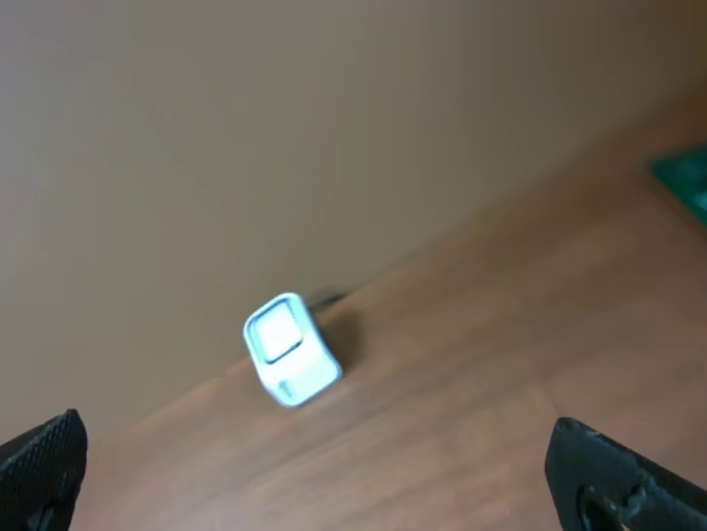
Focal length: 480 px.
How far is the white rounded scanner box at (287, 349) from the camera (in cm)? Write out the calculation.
Physical size ≈ 13.9 cm
Edge pixels: (264, 307), (313, 396)
Size in the image = √((313 - 264)² + (396 - 307)²) = 102 px
Distance = focal length · physical size / size in the image = 480 · 13.9 / 102 = 65.4 cm
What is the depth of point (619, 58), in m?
0.594
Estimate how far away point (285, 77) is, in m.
0.560
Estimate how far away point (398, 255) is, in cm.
71.3
